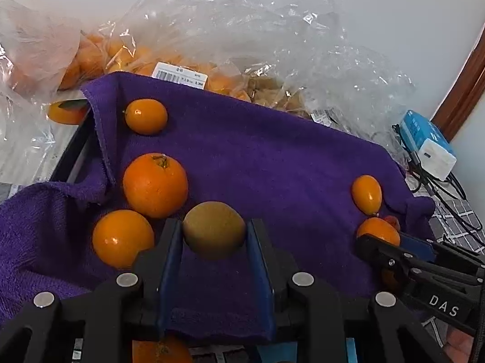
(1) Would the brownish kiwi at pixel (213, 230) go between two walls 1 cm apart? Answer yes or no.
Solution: no
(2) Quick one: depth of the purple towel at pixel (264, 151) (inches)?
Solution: It's roughly 10.7 in from the lens.
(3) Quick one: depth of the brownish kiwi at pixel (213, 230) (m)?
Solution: The depth is 0.112 m.
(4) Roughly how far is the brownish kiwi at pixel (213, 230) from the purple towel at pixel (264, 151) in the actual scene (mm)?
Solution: I get 172 mm.
